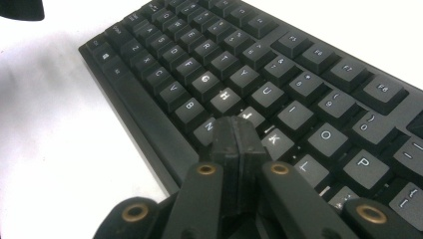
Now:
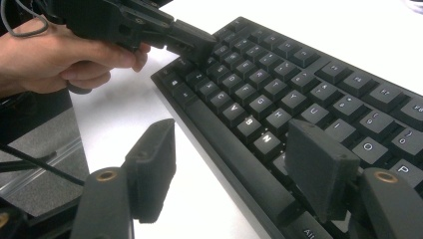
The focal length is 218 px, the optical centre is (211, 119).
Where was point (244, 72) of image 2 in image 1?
[190, 43]
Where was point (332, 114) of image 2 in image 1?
[288, 94]
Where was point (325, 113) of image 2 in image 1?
[280, 93]
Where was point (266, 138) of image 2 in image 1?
[209, 127]
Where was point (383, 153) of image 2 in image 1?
[342, 143]
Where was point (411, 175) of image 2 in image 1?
[372, 169]
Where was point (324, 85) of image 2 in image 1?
[280, 59]
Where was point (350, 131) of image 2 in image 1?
[307, 116]
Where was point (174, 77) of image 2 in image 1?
[105, 49]
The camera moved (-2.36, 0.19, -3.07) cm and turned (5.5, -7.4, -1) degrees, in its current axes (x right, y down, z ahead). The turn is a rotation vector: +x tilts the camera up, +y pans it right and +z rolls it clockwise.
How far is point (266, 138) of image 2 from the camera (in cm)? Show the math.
Match in image 1: (209, 127)
Lens distortion: small
With the camera's turn undone = (209, 127) rotated by (-5.5, 7.4, 1) degrees = (237, 148)
Parallax in x = 237 - 266 = -29 px
Pixels from centre = 237 - 211 = 26 px
Depth = (focal length * move right - pixels from centre * move ahead) / parallax = (218 * (-2.36) - 26 * (-3.07)) / (-29) = (-514.48 - (-79.82)) / (-29) = -434.66 / (-29) = 15.0 cm
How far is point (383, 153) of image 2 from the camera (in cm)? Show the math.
Match in image 1: (342, 143)
Lens distortion: small
With the camera's turn undone = (342, 143) rotated by (-5.5, 7.4, 1) degrees = (386, 171)
Parallax in y = 171 - 153 = 18 px
Pixels from centre = 171 - 119 = 52 px
Depth = (focal length * move down - pixels from centre * move ahead) / parallax = (218 * 0.19 - 52 * (-3.07)) / 18 = (41.42 - (-159.64)) / 18 = 201.06 / 18 = 11.2 cm
